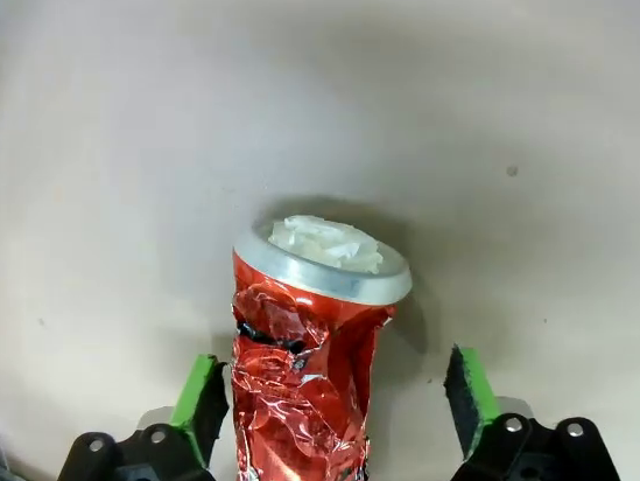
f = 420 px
A straight line from the spot at column 329, row 351 to the red can at column 307, row 370 would be 0.008m long.
The Euclidean distance from the spot at column 211, row 129 to the spot at column 86, row 51 measures 0.058m.
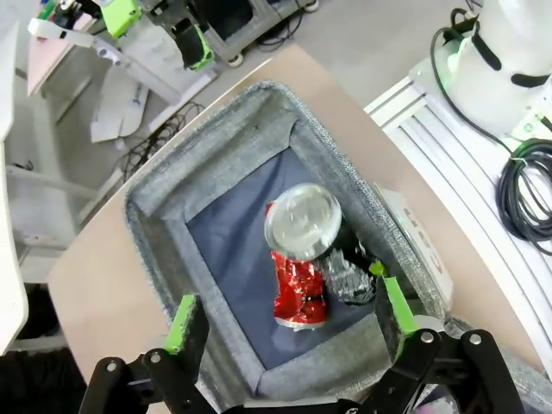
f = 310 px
A straight line from the red can at column 297, row 294 to the spot at column 145, row 59 would be 1.332m long.
The Euclidean distance from the spot at column 242, row 185 to the spot at column 222, row 376 measures 0.216m.
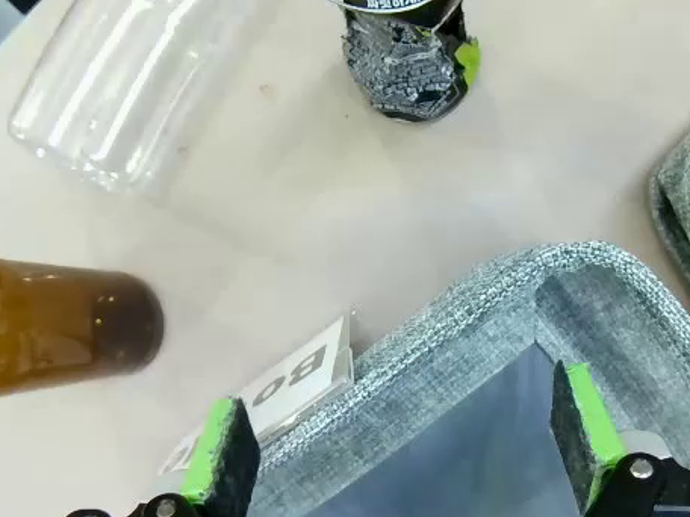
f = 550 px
A straight line from the spot at column 522, row 354 to the spot at column 404, row 99 would be 0.124m long.
The Euclidean distance from the spot at column 580, row 399 to the spot at column 164, row 135 measures 0.248m.
